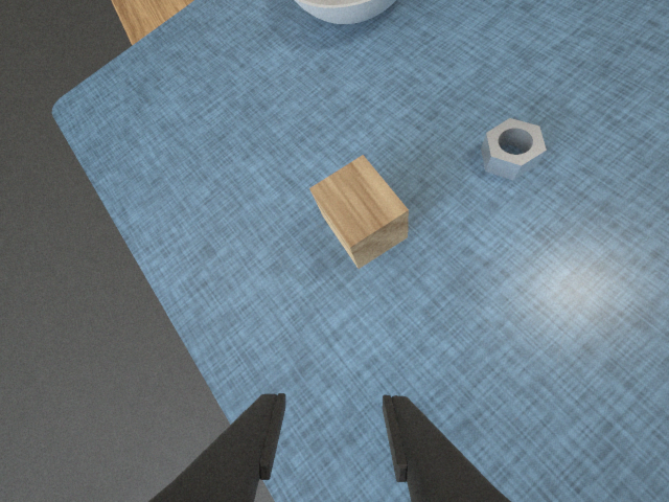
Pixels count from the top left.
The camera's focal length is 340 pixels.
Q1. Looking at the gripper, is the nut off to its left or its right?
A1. right

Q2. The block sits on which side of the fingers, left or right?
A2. right

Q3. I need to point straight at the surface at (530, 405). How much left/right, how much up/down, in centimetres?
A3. right by 10.3 / down by 6.0

